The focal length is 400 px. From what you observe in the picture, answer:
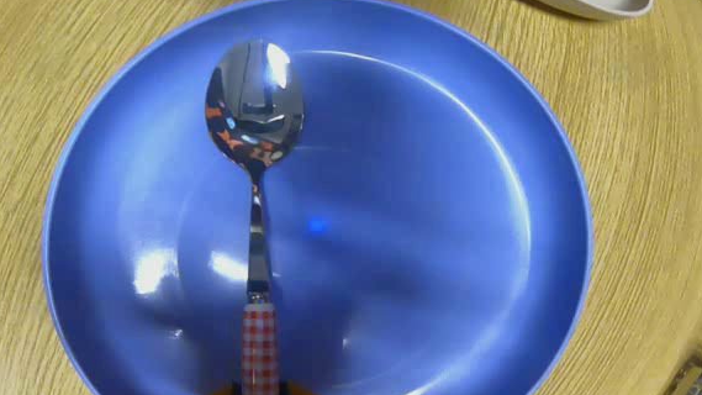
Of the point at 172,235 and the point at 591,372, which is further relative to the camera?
the point at 591,372

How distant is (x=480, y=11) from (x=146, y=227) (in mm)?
198

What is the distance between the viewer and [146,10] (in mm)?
156

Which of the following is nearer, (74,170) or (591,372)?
(74,170)

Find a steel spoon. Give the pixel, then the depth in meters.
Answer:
(257, 137), 0.146 meters

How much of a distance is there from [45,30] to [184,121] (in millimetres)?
111

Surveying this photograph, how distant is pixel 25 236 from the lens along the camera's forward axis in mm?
138

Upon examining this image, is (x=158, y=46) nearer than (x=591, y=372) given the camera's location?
Yes

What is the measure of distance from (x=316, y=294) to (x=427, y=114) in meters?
0.093

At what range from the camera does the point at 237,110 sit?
0.470ft

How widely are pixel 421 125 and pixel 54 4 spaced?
19.8 cm

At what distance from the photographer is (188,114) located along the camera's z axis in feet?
0.467

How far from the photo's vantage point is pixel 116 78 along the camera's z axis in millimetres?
121

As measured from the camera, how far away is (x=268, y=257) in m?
0.146

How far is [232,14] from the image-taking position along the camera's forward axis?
130mm

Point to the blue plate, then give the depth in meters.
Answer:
(450, 235), 0.161 meters

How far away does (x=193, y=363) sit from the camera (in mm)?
137

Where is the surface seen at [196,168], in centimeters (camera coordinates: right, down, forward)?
(-5.8, -1.3, 14.5)

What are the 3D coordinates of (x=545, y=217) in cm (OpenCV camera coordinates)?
(8.6, 0.8, 16.3)
